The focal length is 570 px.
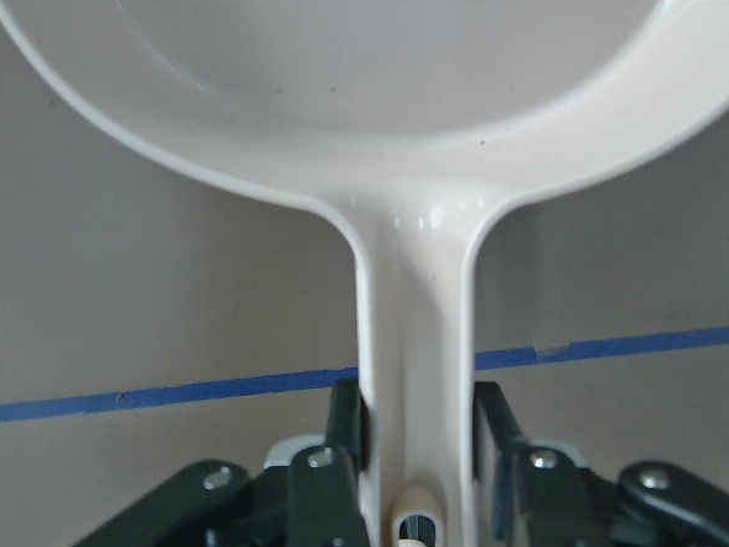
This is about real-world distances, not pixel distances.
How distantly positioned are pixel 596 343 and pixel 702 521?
0.176 m

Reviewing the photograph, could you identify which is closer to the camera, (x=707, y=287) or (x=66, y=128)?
(x=66, y=128)

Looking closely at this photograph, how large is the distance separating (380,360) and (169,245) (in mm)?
124

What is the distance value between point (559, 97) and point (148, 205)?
0.160m

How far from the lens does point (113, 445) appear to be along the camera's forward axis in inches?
10.30

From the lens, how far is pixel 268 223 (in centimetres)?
23.3

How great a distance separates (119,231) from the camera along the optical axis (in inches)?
9.09

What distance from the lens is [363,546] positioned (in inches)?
3.25

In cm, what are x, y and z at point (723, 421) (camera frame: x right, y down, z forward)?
(17.6, 7.2, 27.4)

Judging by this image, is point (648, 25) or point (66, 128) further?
point (66, 128)

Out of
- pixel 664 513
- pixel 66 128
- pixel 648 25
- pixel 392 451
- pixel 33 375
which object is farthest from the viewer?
pixel 33 375

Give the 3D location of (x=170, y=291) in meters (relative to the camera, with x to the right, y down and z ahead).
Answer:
(-0.081, 0.008, 0.240)

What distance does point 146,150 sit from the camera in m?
0.154

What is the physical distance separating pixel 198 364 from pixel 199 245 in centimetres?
5.5

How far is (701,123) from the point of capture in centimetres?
15.1

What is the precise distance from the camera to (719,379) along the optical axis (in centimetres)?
26.7

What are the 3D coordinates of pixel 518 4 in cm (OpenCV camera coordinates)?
(5.1, -9.0, 18.9)

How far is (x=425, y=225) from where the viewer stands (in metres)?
0.156

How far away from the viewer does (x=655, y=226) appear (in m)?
0.242

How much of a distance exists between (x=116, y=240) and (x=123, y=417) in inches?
3.26

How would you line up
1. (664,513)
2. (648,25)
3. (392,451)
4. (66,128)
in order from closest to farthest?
(664,513), (392,451), (648,25), (66,128)

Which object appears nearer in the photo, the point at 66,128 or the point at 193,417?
the point at 66,128

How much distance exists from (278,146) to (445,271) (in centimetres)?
7.1
